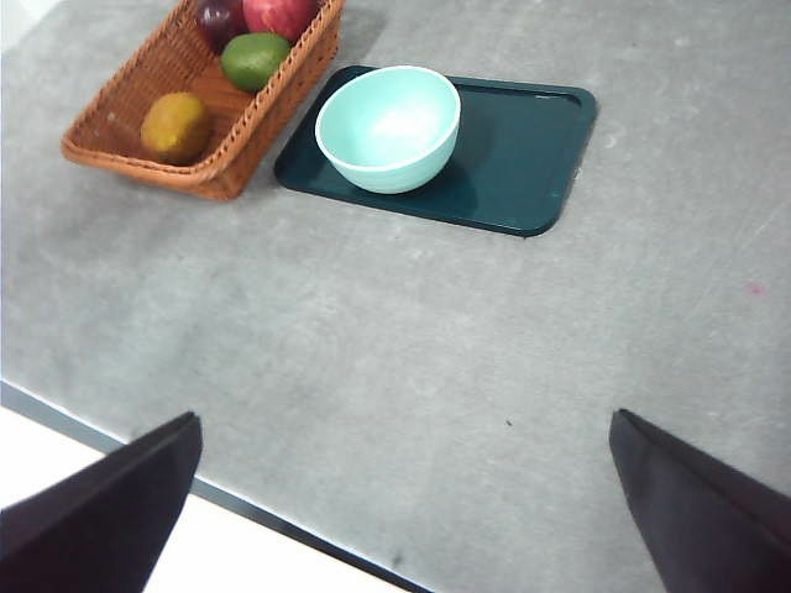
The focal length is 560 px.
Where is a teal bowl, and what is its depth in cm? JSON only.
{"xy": [387, 127], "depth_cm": 50.4}
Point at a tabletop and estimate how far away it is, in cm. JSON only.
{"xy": [408, 321], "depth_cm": 41.6}
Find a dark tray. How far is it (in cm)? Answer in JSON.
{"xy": [527, 155], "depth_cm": 47.4}
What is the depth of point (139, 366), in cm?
44.5
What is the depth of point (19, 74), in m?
0.729
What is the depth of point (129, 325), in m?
0.469
